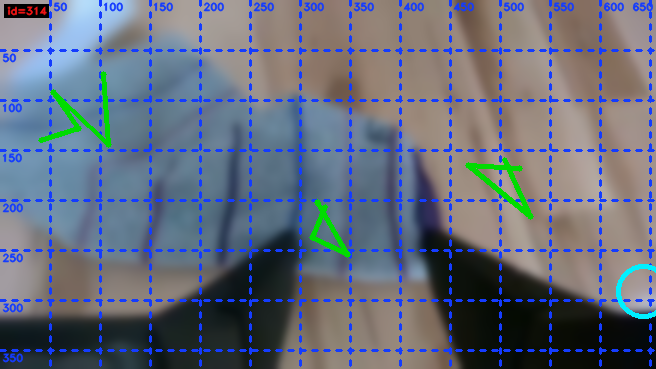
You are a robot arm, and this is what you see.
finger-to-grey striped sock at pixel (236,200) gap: 0.046 m
